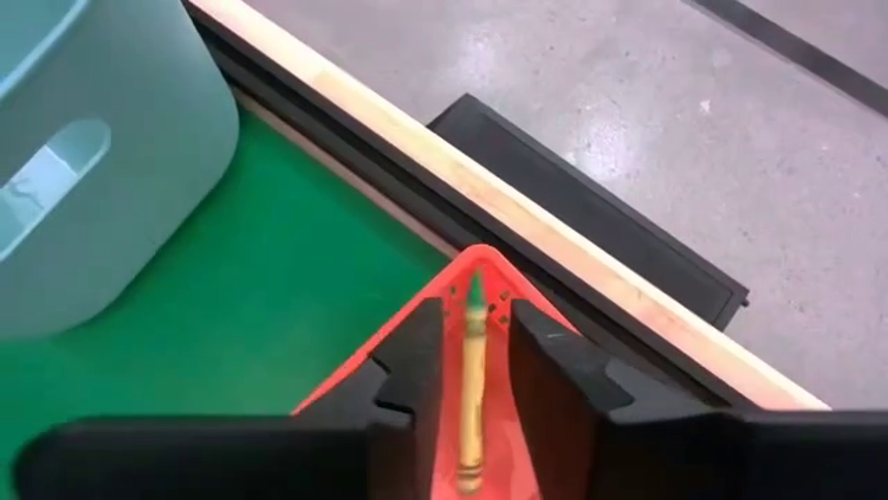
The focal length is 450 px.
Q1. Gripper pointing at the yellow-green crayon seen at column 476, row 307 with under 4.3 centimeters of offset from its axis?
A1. yep

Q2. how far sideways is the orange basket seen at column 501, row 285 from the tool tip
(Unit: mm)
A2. 11 millimeters right

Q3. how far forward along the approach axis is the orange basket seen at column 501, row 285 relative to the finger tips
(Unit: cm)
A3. ~5 centimeters

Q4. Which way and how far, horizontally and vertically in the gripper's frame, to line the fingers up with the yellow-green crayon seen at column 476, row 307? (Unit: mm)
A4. 3 millimeters right, 21 millimeters down

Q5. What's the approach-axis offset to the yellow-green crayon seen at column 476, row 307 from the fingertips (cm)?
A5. ~5 centimeters

